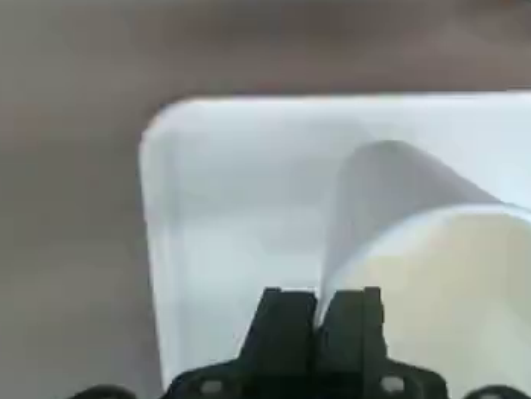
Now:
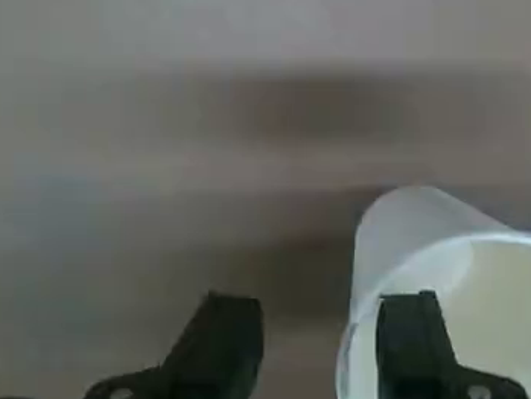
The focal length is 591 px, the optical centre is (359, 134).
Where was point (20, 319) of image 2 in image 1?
[233, 12]
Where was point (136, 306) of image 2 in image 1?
[325, 0]
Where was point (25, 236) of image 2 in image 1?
out of view
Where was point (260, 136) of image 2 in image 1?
out of view
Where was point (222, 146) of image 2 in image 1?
out of view
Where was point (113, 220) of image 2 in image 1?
out of view
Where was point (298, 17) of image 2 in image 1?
out of view
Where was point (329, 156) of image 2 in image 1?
out of view
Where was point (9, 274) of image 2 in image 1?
out of view
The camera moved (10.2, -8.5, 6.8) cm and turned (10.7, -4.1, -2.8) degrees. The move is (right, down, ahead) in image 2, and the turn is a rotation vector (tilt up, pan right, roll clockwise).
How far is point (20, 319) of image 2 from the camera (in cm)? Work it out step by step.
Same point in image 1: (233, 12)
Lens distortion: small
Without the rotation = (233, 12) rotated by (-10.7, 4.1, 2.8) degrees = (282, 120)
Shift in x = 282 - 20 = 262 px
Pixels from centre = 282 - 359 = -77 px
Depth = (focal length * move right - pixels from centre * move ahead) / shift = (591 * 10.2 - (-77) * 6.8) / 262 = (6028.2 - (-523.6)) / 262 = 6551.8 / 262 = 25.0 cm
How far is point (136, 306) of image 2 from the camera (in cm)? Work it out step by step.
Same point in image 1: (325, 0)
Lens distortion: small
Without the rotation = (325, 0) rotated by (-10.7, 4.1, 2.8) degrees = (372, 112)
Shift in x = 372 - 136 = 236 px
Pixels from centre = 372 - 359 = 13 px
Depth = (focal length * move right - pixels from centre * move ahead) / shift = (591 * 10.2 - 13 * 6.8) / 236 = (6028.2 - 88.4) / 236 = 5939.8 / 236 = 25.2 cm
